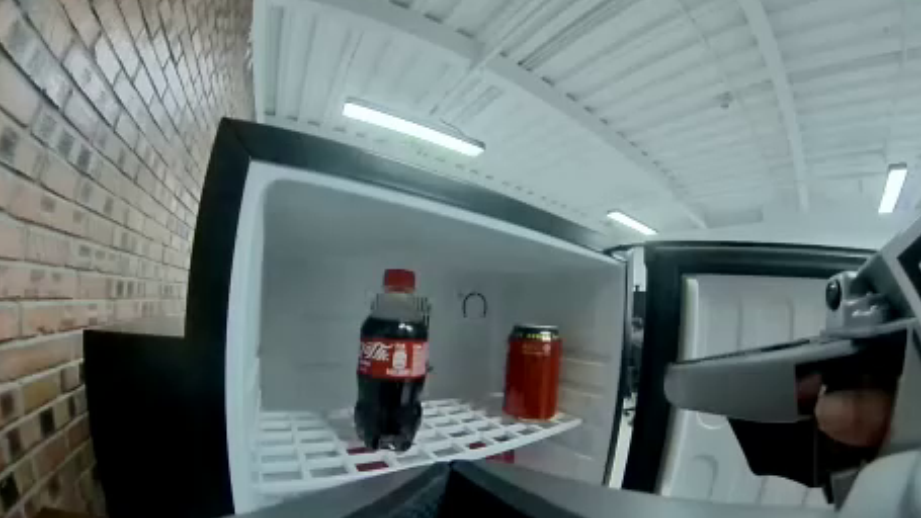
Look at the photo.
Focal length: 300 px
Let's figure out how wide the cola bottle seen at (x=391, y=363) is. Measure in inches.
Approximately 2.3 inches
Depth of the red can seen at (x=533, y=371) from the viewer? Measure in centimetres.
Approximately 33.2 centimetres
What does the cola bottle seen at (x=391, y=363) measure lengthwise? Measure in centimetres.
Approximately 15.1 centimetres
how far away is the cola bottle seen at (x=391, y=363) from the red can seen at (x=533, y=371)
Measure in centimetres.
Approximately 17.1 centimetres
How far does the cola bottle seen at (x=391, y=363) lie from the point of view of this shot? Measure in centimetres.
Approximately 24.2 centimetres
